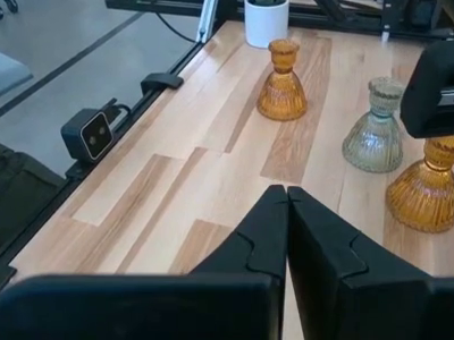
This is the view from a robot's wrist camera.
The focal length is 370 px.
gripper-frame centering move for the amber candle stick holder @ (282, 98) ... right by 0.028 m, then down by 0.062 m
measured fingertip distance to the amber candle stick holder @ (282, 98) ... 0.370 m
